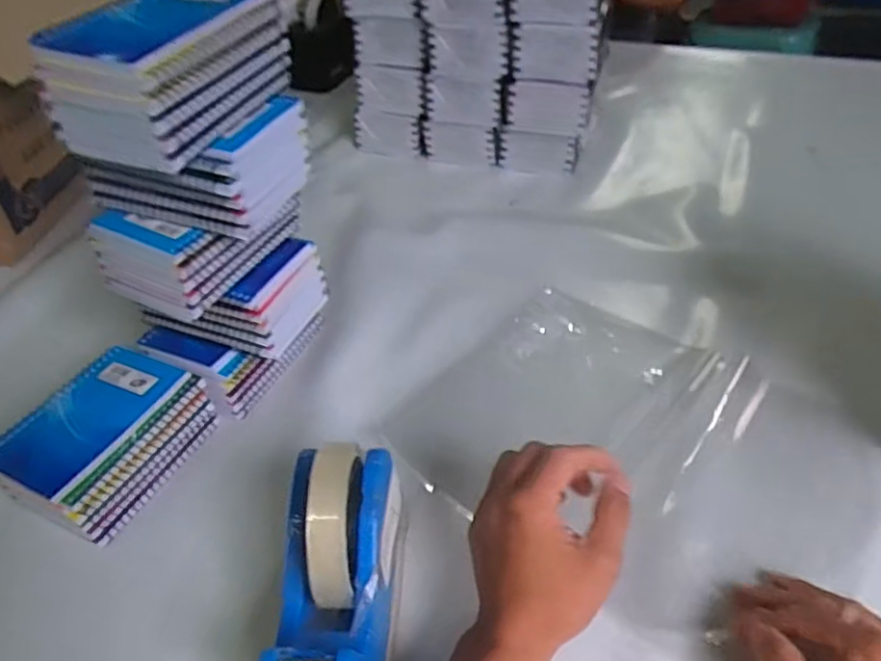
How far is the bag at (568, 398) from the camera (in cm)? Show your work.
Opposite edges: (383, 435), (705, 549)
Actual span ~ 26.7 cm
Span in the image = sqrt((705 - 383)**2 + (549 - 435)**2) = 342 px
Focal length ~ 640 px
Distance from the camera = focal length * actual span / span in the image = 640 * 26.7 / 342 = 50.0 cm
